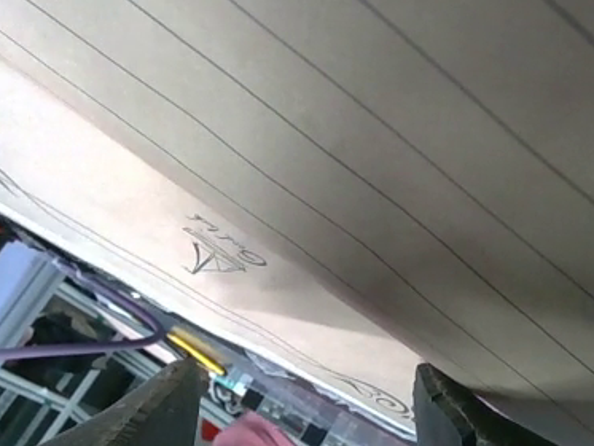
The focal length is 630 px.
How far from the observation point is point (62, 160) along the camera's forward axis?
0.137 meters

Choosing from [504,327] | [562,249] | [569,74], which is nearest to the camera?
[569,74]

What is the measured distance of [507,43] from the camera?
0.064 m

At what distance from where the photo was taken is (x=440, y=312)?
4.55 inches

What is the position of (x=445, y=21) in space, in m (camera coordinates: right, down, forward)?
(0.015, -0.020, 0.065)

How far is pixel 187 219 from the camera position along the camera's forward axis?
131 mm

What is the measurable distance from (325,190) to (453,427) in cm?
4.4

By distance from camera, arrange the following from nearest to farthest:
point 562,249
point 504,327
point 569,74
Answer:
1. point 569,74
2. point 562,249
3. point 504,327

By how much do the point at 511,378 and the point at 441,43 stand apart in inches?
3.11

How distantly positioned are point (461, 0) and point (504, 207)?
31 mm

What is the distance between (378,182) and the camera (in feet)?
0.298

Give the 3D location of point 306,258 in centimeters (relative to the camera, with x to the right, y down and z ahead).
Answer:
(0.2, 0.7, 12.2)

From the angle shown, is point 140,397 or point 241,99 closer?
point 241,99

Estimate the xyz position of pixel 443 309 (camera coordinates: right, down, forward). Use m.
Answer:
(0.027, 0.016, 0.114)

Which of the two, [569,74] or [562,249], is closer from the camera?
[569,74]

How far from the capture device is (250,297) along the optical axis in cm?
15.4

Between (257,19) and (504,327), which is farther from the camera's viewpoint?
(504,327)

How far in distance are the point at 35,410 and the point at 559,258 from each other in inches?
118.34

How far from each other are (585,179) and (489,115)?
14mm

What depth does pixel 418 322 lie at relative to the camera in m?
0.123

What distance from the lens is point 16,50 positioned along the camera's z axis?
0.354 feet

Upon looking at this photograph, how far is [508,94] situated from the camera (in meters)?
0.068
